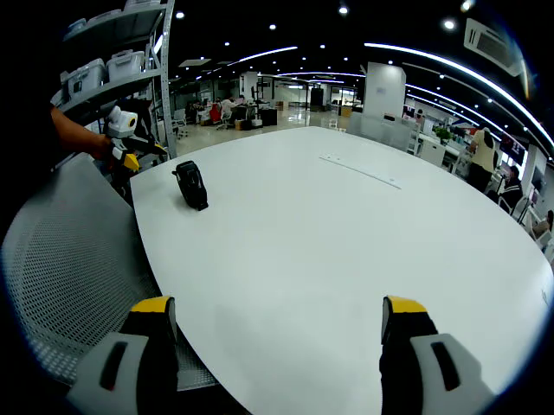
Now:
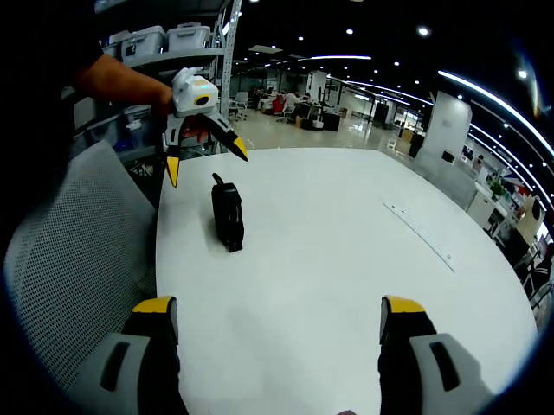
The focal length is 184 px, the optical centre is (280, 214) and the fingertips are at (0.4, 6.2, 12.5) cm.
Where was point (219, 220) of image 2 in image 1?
[185, 187]
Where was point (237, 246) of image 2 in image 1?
[204, 205]
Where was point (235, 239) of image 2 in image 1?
[201, 200]
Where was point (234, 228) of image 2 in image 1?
[198, 192]
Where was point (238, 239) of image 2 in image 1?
[203, 200]
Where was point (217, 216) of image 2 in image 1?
[183, 184]
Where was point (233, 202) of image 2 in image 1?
[193, 170]
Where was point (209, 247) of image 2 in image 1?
[180, 212]
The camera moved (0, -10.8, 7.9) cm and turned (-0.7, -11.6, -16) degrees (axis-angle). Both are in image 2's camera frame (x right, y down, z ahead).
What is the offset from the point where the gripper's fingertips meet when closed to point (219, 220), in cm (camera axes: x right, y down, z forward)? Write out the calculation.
In image 1: (185, 187)
Lens distortion: too large to triangulate
Depth by eye: about 28.3 cm
Right of the camera: about -9.8 cm
Down from the camera: about 0.9 cm
From the fingertips = (right, down, depth) - fingertips = (-9.8, 0.9, 28.3) - (0.4, 6.2, 12.5) = (-10.2, -5.3, 15.8) cm
Between the fingers? no
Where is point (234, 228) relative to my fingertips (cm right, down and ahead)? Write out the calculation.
In image 1: (198, 192)
Lens distortion: too large to triangulate
Depth by eye: about 28.5 cm
Right of the camera: about -7.3 cm
Down from the camera: about 2.3 cm
From the fingertips = (right, down, depth) - fingertips = (-7.3, 2.3, 28.5) - (0.4, 6.2, 12.5) = (-7.7, -3.9, 16.0) cm
Between the fingers? no
